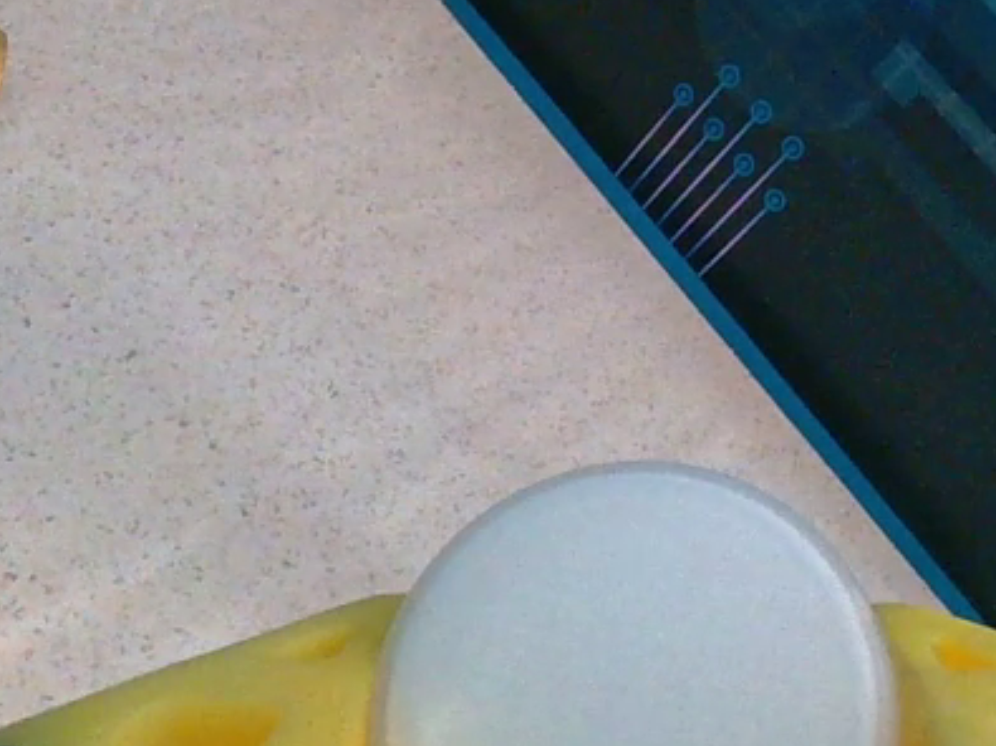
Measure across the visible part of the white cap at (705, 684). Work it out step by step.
Real size ≈ 3.7 cm
Edge pixels: (376, 684), (893, 684)
Size in pixels = 893 - 376 = 517 px
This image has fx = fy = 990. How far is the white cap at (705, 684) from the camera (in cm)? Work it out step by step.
Depth = focal length * real size / size in pixels = 990 * 3.7 / 517 = 7.1 cm
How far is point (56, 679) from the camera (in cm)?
37.8
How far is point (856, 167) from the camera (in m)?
0.703
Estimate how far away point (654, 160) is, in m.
0.801
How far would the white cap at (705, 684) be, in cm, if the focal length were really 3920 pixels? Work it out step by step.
Depth = focal length * real size / size in pixels = 3920 * 3.7 / 517 = 28.1 cm
